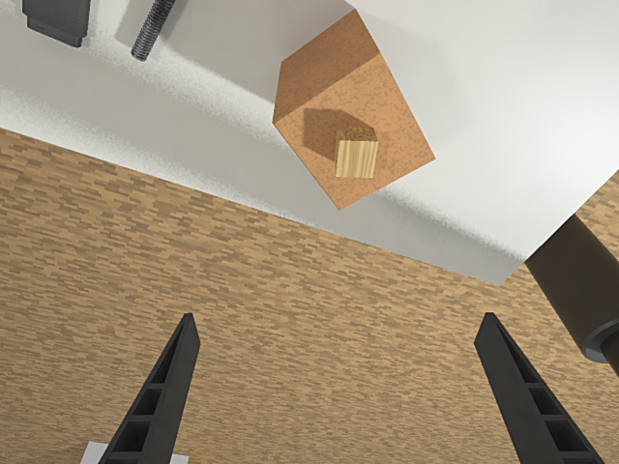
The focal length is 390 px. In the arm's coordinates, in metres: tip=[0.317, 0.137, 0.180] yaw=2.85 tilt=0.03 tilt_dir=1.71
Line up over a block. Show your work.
Block: pixel (355, 152)
Spot straight below the gripper: (321, 127)
Error right in the picture ≈ 0.011 m
Error up in the picture ≈ 0.040 m, ignoring height (the point only appears below the landing spot because of the viewpoint)
Picture right, in the arm's axes = (cos(yaw), sin(yaw)) = (cos(2.85), sin(2.85)) = (-0.958, 0.287)
Picture up, in the arm's axes = (-sin(yaw), cos(yaw)) = (-0.287, -0.958)
Move = error right × picture right + error up × picture up = 0.011 × (-0.958, 0.287) + 0.040 × (-0.287, -0.958) = (-0.022, -0.035) m
New position = tip + move = (0.317, 0.137) + (-0.022, -0.035) = (0.295, 0.102) m
Distance to move = √((-0.022)² + (-0.035)²) = 0.041 m
Lined up already (within 0.02 m)? 0.041 ≥ 0.02, so no
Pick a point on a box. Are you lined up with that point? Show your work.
Box: pixel (346, 97)
Spot straight below the gripper: (321, 127)
Error right in the picture ≈ 0.007 m
Error up in the picture ≈ 0.059 m
Picture right, in the arm's axes = (cos(yaw), sin(yaw)) = (cos(2.85), sin(2.85)) = (-0.958, 0.287)
Picture up, in the arm's axes = (-sin(yaw), cos(yaw)) = (-0.287, -0.958)
Move = error right × picture right + error up × picture up = 0.007 × (-0.958, 0.287) + 0.059 × (-0.287, -0.958) = (-0.024, -0.055) m
New position = tip + move = (0.317, 0.137) + (-0.024, -0.055) = (0.293, 0.082) m
Distance to move = √((-0.024)² + (-0.055)²) = 0.060 m
Lined up (within 0.02 m)? 0.060 ≥ 0.02, so no
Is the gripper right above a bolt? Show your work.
Bolt: pixel (151, 29)
Spot straight below the gripper: (321, 127)
Error right in the picture ≈ -0.103 m
Error up in the picture ≈ 0.069 m
Picture right, in the arm's axes = (cos(yaw), sin(yaw)) = (cos(2.85), sin(2.85)) = (-0.958, 0.287)
Picture up, in the arm's axes = (-sin(yaw), cos(yaw)) = (-0.287, -0.958)
Move = error right × picture right + error up × picture up = -0.103 × (-0.958, 0.287) + 0.069 × (-0.287, -0.958) = (0.079, -0.096) m
New position = tip + move = (0.317, 0.137) + (0.079, -0.096) = (0.396, 0.041) m
Distance to move = √(0.079² + (-0.096)²) = 0.124 m
Lined up (within 0.02 m)? 0.124 ≥ 0.02, so no
